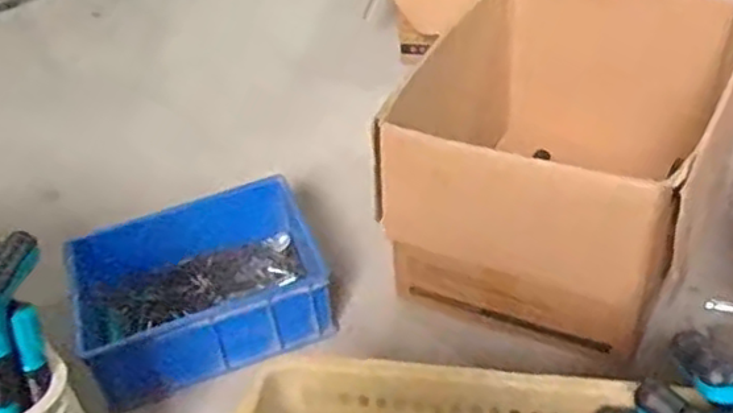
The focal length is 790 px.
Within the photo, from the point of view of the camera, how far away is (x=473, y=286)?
1345 millimetres

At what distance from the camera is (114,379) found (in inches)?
46.53

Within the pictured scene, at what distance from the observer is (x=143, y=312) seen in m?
1.416

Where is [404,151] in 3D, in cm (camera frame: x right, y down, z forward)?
(5.9, -8.7, 123.5)

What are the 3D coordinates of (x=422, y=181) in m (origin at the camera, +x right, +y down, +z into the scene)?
(0.090, -0.040, 1.260)

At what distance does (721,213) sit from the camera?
1.378 m

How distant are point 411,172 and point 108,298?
0.571 m

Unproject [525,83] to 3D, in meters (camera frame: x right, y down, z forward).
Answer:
(0.313, -0.241, 1.554)

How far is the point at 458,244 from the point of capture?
131.6 centimetres

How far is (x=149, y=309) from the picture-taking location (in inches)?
55.95

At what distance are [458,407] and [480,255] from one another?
19.02 inches

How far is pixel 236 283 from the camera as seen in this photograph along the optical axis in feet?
4.919

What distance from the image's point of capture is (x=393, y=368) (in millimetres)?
899

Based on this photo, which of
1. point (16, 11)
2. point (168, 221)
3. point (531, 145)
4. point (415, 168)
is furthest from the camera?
point (16, 11)

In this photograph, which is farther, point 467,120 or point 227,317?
point 467,120

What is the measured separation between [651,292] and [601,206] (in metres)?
0.161

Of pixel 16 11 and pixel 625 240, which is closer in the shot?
pixel 625 240

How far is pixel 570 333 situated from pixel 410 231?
0.324 m

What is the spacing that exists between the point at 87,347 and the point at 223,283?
0.304 meters

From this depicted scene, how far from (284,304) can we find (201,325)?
140 millimetres

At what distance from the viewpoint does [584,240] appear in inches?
50.92

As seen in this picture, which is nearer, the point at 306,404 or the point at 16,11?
the point at 306,404

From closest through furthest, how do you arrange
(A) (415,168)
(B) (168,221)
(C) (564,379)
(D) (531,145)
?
1. (C) (564,379)
2. (A) (415,168)
3. (B) (168,221)
4. (D) (531,145)
